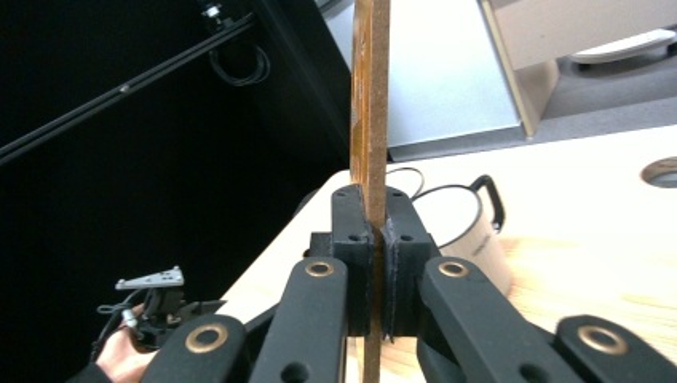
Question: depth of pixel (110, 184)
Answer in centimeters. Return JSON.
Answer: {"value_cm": 120.1}

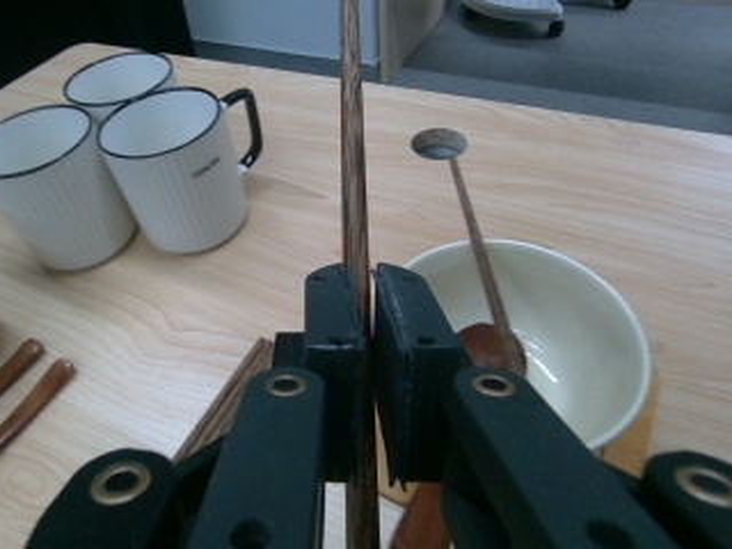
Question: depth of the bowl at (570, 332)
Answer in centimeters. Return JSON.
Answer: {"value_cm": 27.4}

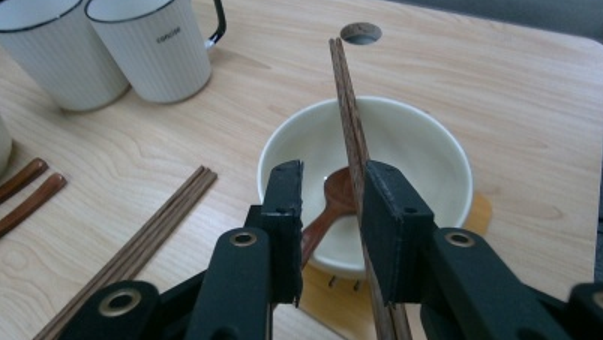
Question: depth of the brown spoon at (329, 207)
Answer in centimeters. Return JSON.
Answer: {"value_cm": 18.8}

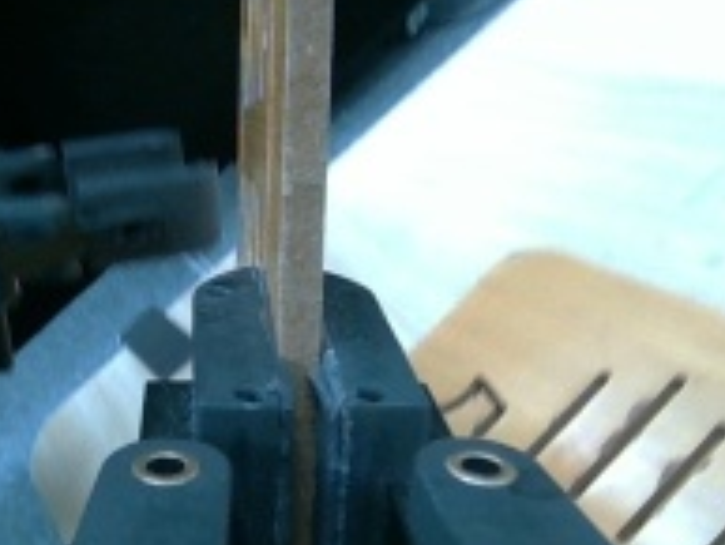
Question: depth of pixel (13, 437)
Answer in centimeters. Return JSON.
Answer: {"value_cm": 137.9}

